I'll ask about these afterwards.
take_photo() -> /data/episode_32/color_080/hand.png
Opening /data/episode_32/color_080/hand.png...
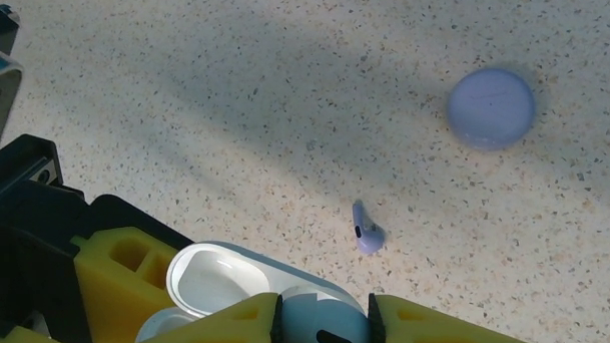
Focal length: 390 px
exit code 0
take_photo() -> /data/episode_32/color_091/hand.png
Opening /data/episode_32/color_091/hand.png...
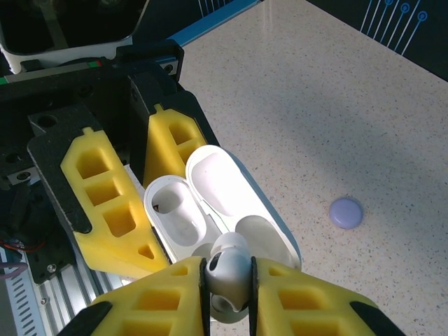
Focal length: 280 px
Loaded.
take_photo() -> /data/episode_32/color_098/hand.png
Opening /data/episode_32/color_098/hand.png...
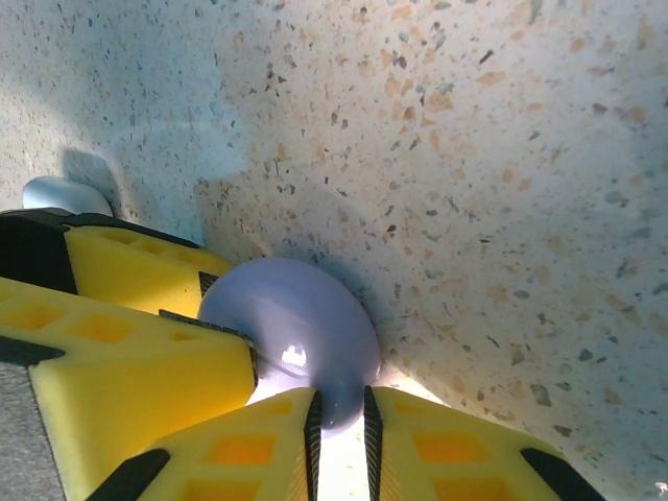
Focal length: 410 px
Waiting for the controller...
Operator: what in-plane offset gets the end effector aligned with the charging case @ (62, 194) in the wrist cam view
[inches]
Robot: left 4.6 and up 0.8
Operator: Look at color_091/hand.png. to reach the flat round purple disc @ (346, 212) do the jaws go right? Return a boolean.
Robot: true
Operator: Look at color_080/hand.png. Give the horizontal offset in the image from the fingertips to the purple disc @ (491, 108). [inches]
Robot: right 3.8
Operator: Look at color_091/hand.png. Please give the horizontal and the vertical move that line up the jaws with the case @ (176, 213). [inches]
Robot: left 0.8 and up 0.3
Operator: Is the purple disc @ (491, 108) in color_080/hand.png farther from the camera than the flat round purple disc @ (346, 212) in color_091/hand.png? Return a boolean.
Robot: false
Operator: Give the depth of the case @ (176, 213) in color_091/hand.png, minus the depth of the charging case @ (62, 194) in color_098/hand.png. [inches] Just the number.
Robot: -2.4
